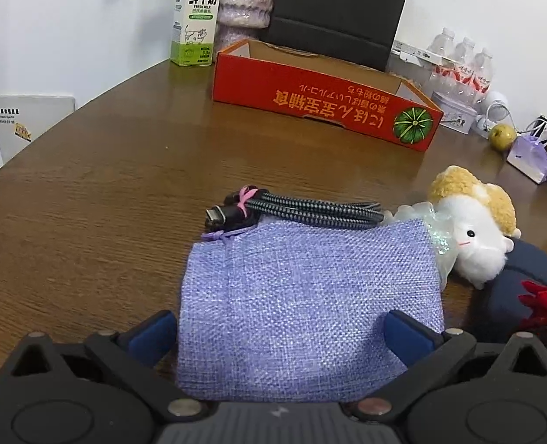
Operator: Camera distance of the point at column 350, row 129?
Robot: about 43.9 cm
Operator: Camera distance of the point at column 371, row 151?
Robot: about 39.7 cm
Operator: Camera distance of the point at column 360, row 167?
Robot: about 35.3 cm
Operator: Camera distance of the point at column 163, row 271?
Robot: about 18.7 cm
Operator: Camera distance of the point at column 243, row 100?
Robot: about 42.9 cm
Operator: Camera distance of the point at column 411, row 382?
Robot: about 6.4 cm
